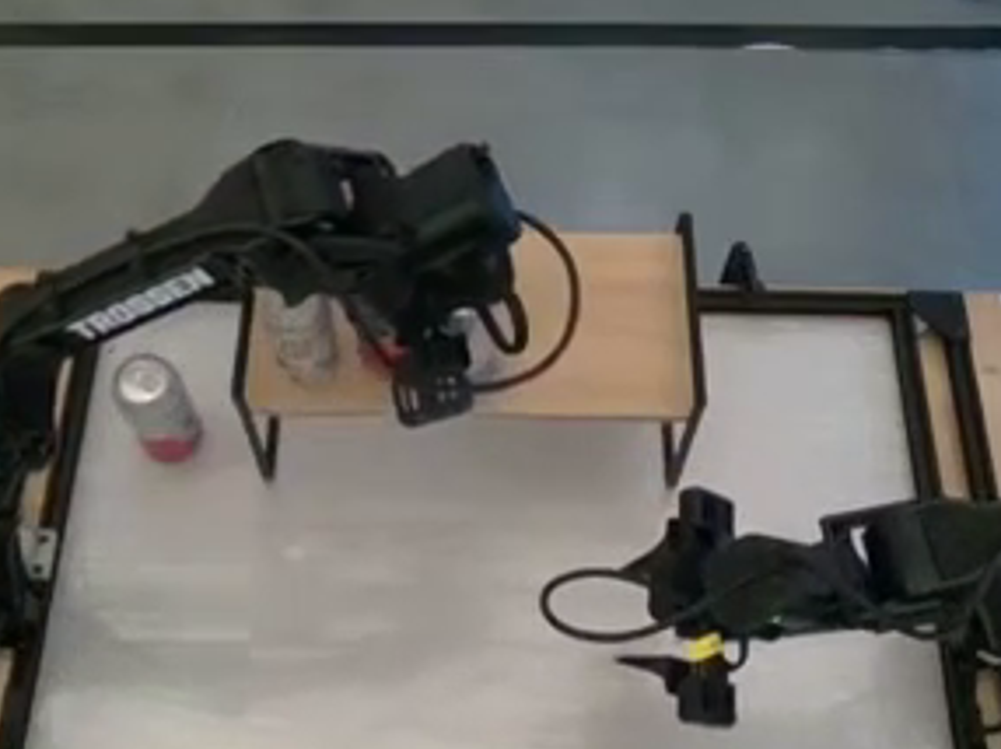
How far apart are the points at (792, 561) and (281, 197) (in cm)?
38.7
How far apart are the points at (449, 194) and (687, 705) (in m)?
0.408
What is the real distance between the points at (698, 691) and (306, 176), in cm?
46.0
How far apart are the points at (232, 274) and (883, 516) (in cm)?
45.1
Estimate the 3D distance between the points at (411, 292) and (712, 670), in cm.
36.4
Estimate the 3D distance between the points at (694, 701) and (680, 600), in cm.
8.3
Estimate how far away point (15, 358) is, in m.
0.660
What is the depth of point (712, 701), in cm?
82.4
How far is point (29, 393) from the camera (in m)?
0.691
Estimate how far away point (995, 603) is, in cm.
92.4
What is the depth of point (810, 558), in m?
0.717
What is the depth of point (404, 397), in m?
0.787
